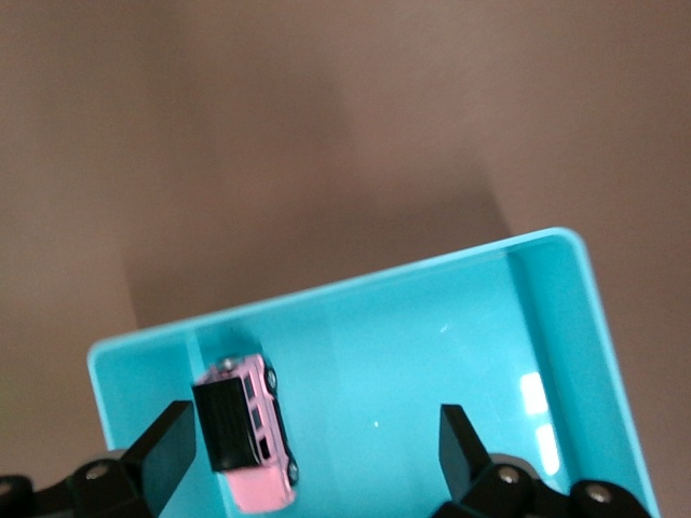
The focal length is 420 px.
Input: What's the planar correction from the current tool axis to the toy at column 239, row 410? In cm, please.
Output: Left: 6.9 cm and down: 6.9 cm
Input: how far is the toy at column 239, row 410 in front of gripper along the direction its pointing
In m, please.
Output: 0.141 m
